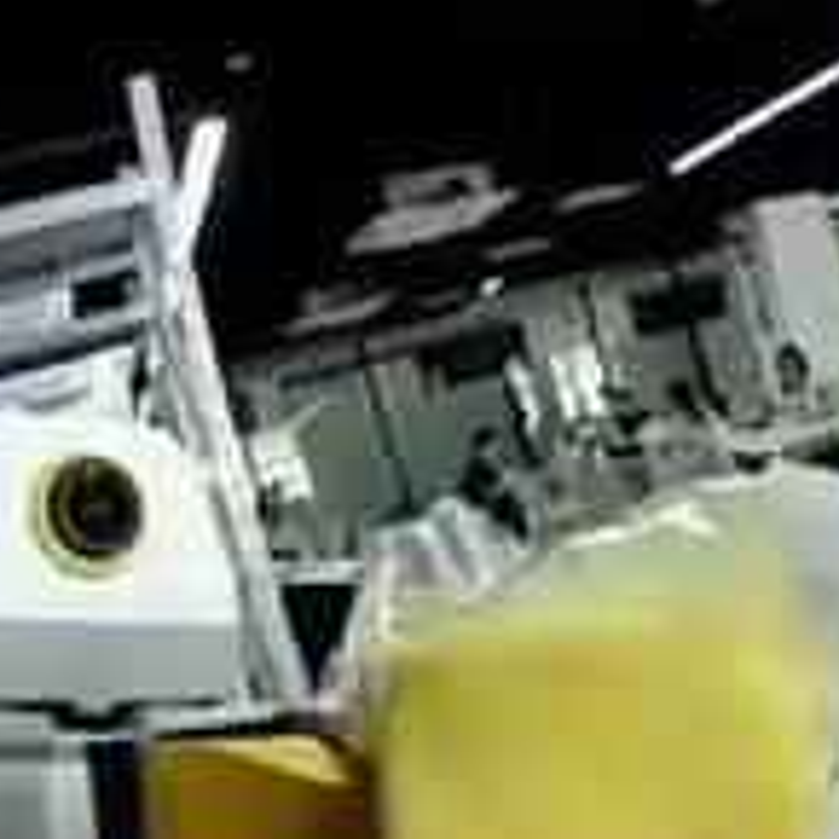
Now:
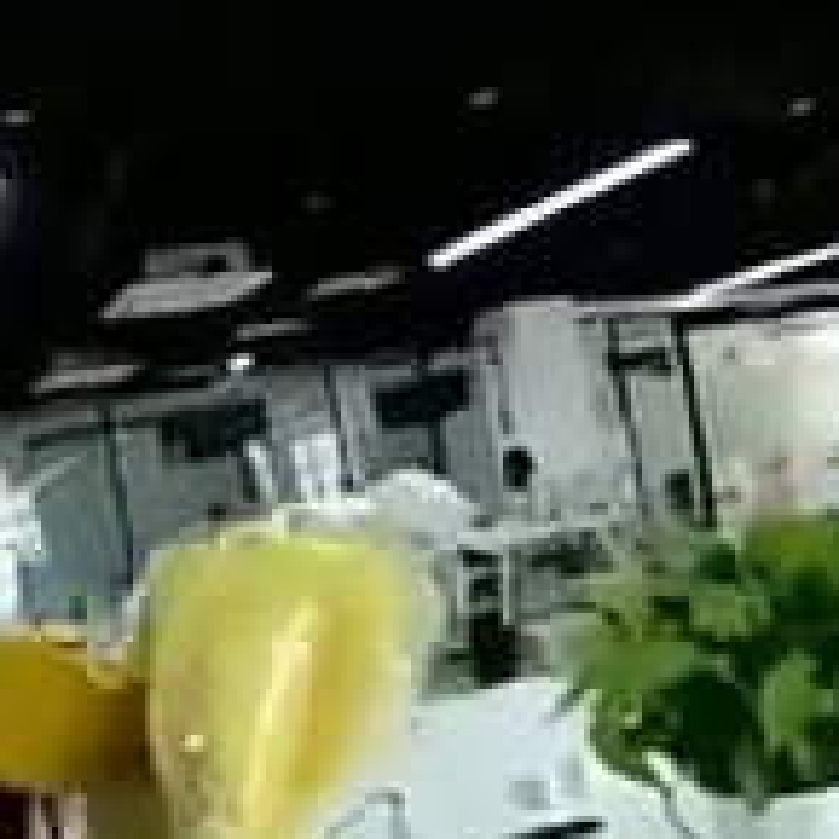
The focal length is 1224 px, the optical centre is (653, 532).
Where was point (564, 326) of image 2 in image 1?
[813, 221]
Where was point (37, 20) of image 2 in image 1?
out of view
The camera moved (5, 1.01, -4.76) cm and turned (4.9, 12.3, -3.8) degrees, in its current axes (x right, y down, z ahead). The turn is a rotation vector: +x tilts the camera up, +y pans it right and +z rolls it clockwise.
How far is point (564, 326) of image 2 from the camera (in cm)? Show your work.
In image 1: (813, 221)
Lens distortion: too large to triangulate
Depth ≈ 601.4 cm
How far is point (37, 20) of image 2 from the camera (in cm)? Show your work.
In image 1: out of view, so can't triangulate
Depth ≈ 321.0 cm
